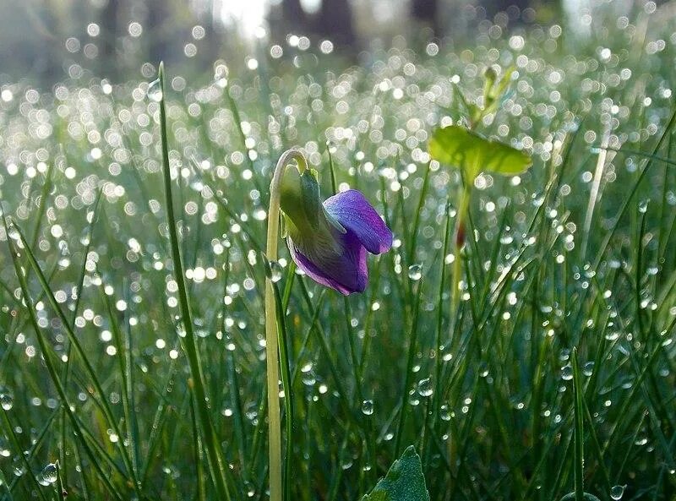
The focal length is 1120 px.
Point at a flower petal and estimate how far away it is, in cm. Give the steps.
Position in the image: (336, 265)
Endpoints: (291, 256), (367, 271)
Apparent size = sqrt((367 - 291)^2 + (271 - 256)^2) = 77 px
Actual size: about 1.3 cm
Distance from the camera = focal length * actual size / apparent size = 1120 * 1.3 / 77 = 18.9 cm
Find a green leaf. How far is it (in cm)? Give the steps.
Position in the image: (476, 153)
Endpoints: (429, 141), (529, 166)
Apparent size = sqrt((529 - 429)^2 + (166 - 141)^2) = 103 px
Actual size: about 2.1 cm
Distance from the camera = focal length * actual size / apparent size = 1120 * 2.1 / 103 = 22.8 cm
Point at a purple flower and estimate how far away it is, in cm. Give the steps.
Position in the image: (330, 232)
Endpoints: (285, 171), (367, 280)
Apparent size = sqrt((367 - 285)^2 + (280 - 171)^2) = 136 px
Actual size: about 2.3 cm
Distance from the camera = focal length * actual size / apparent size = 1120 * 2.3 / 136 = 18.9 cm
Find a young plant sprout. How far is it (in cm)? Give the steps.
Position in the image: (475, 160)
Endpoints: (452, 317), (490, 68)
Apparent size = sqrt((490 - 452)^2 + (317 - 68)^2) = 252 px
Actual size: about 5.3 cm
Distance from the camera = focal length * actual size / apparent size = 1120 * 5.3 / 252 = 23.6 cm
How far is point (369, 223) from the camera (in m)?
0.189
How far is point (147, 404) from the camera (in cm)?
25.5
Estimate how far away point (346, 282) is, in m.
0.187
